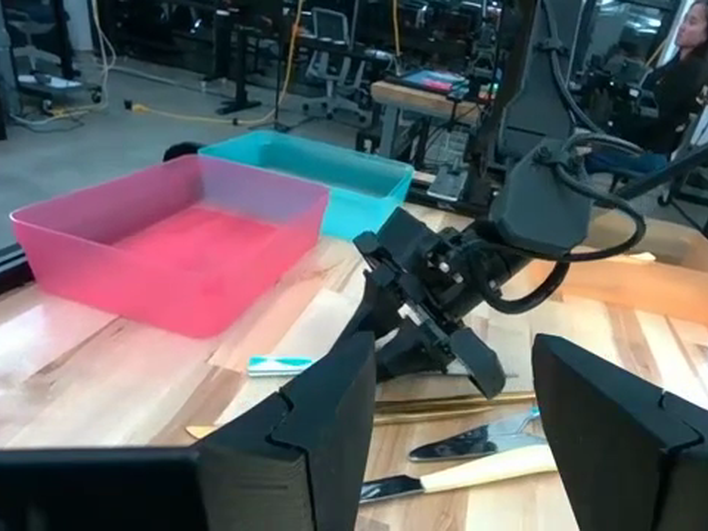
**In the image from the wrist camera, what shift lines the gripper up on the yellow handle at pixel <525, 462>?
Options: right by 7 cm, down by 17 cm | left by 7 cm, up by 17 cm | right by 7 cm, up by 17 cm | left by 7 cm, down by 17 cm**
right by 7 cm, down by 17 cm

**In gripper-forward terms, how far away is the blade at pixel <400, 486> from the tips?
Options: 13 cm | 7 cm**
13 cm

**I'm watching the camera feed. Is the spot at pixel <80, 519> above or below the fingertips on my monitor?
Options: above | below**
below

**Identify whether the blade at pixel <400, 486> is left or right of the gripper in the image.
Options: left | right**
left

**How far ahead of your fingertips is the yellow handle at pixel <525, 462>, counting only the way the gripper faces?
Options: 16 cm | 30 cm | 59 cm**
16 cm

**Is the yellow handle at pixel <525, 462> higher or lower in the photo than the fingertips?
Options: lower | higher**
lower

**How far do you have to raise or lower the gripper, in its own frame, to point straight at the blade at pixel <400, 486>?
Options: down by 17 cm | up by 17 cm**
down by 17 cm

